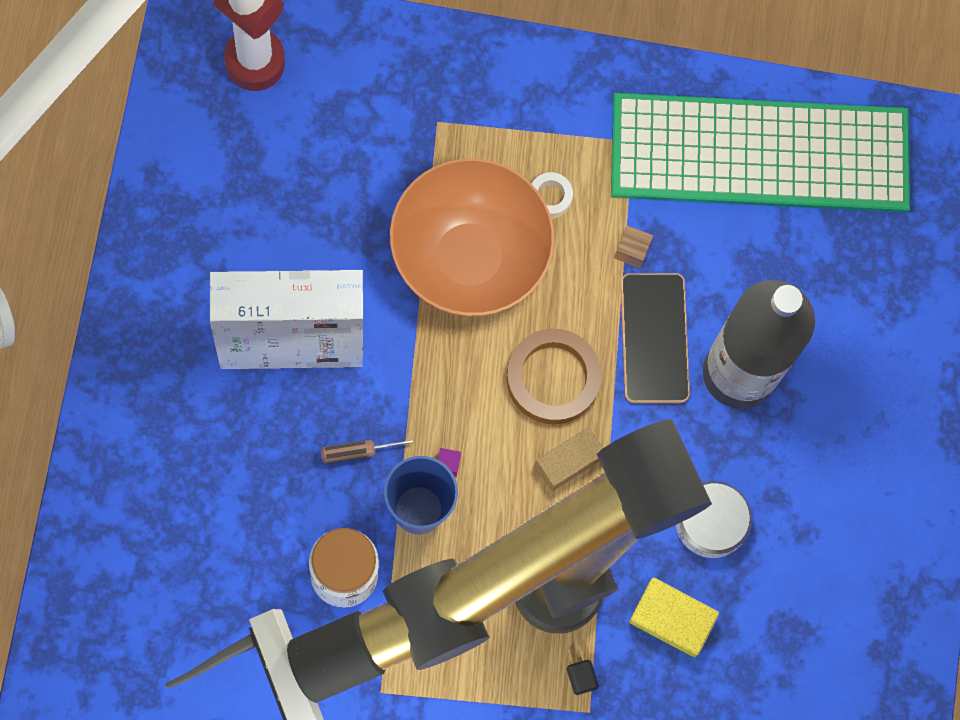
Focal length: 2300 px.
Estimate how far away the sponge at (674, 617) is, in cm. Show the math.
True span ≈ 8.5 cm
Endpoints: (640, 600), (707, 635)
Apparent span = √((707 − 640)² + (635 − 600)²) = 76 px
Distance = focal length × true span ÷ apparent span = 2300 × 8.5 ÷ 76 = 257.2 cm
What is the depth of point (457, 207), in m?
2.71
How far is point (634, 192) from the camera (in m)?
2.73
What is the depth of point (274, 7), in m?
2.57
